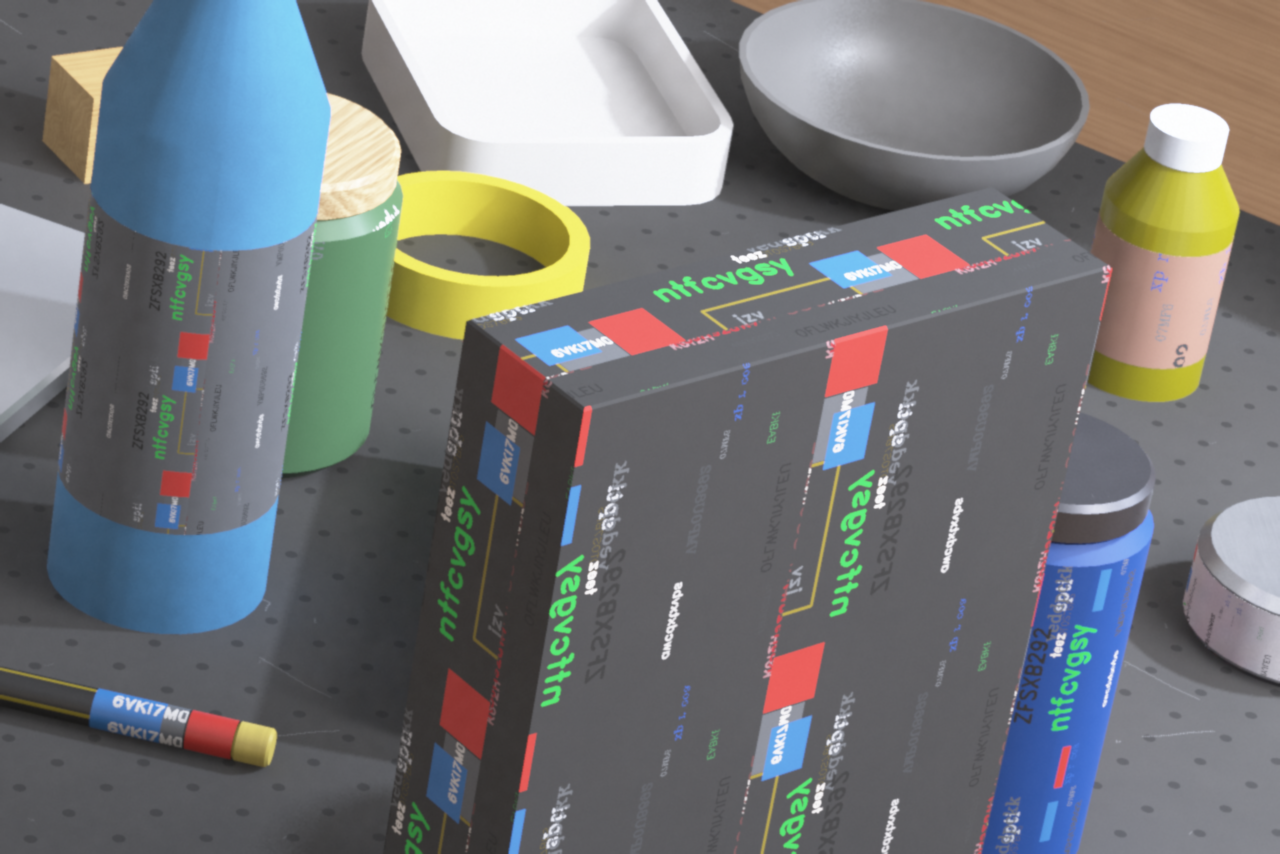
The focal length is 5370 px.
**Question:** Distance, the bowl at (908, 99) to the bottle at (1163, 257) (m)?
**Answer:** Straight line: 0.23 meters.

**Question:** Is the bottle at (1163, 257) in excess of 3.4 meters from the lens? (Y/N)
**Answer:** N

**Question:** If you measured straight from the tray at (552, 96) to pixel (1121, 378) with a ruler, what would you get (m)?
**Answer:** Close to 0.29 meters.

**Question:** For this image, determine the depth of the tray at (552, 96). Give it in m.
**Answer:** Around 2.22 meters.

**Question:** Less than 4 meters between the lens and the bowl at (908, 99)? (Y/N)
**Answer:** Y

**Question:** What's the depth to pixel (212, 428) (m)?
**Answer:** Roughly 1.79 meters.

